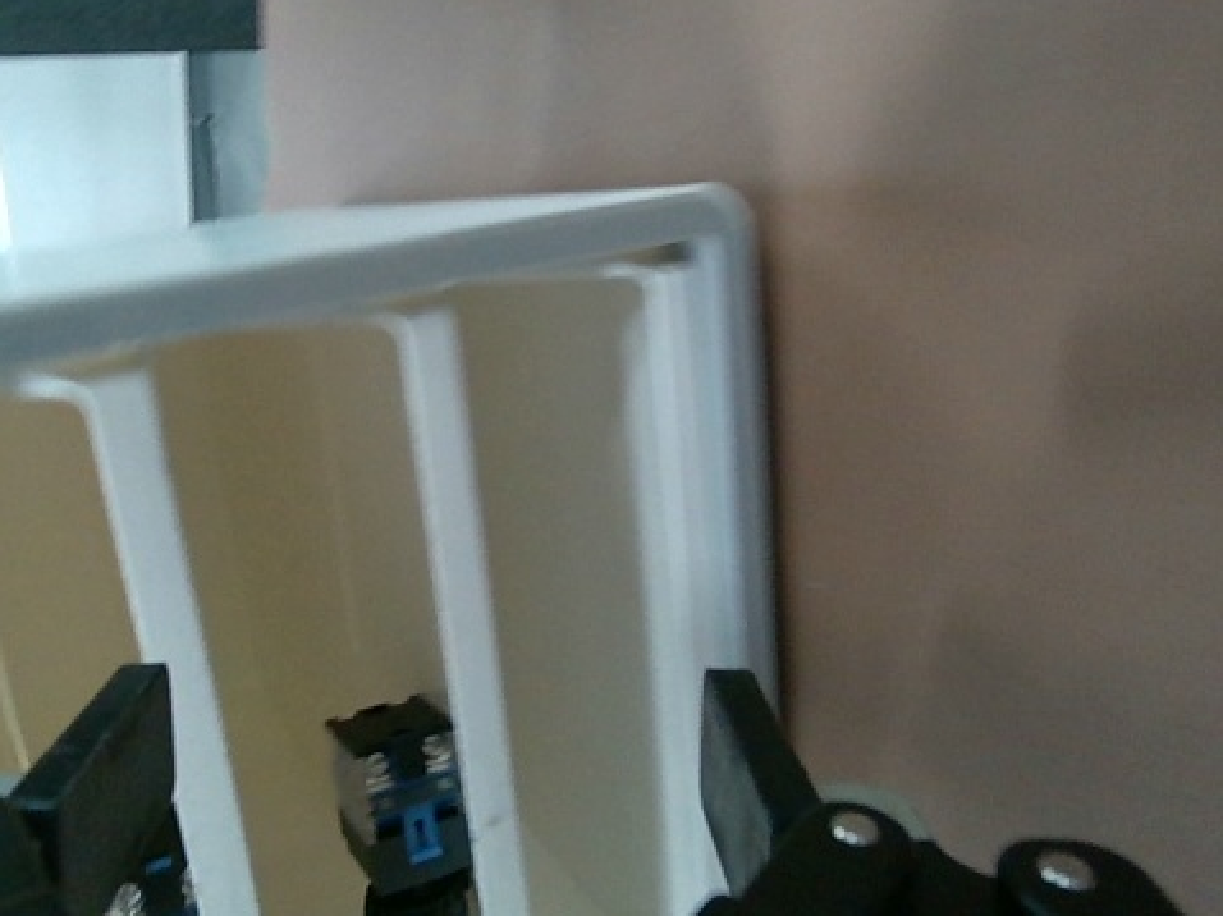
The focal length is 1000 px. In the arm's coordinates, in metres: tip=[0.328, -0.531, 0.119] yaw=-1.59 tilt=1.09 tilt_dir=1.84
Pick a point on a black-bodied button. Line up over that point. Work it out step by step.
Black-bodied button: at (400, 807)
Spot straight below the gripper: (940, 536)
Offset right in the picture ≈ -0.067 m
Offset up in the picture ≈ -0.082 m
Picture right, in the arm's axes = (cos(yaw), sin(yaw)) = (cos(-1.59), sin(-1.59)) = (-0.019, -1.000)
Picture up, in the arm's axes = (-sin(yaw), cos(yaw)) = (1.000, -0.019)
Move = offset right * picture right + offset up * picture up = -0.067 * (-0.019, -1.000) + (-0.082) * (1.000, -0.019) = (-0.081, 0.069) m
New position = tip + move = (0.328, -0.531) + (-0.081, 0.069) = (0.247, -0.462) m
Length of the move = sqrt((-0.081)^2 + 0.069^2) = 0.106 m
Lined up before the move (within 0.02 m)? 0.106 >= 0.02, so no
